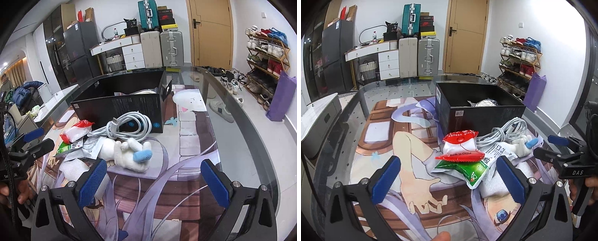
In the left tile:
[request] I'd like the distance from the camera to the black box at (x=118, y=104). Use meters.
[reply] 0.165
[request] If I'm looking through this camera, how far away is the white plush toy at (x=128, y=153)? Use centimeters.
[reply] 14.1
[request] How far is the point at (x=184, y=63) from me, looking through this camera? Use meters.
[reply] 1.995
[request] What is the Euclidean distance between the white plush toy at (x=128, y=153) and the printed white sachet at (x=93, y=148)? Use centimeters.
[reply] 5.7
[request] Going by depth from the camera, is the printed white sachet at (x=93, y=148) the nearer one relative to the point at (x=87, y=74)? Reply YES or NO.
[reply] YES.
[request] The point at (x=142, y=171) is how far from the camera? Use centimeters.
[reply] 14.1
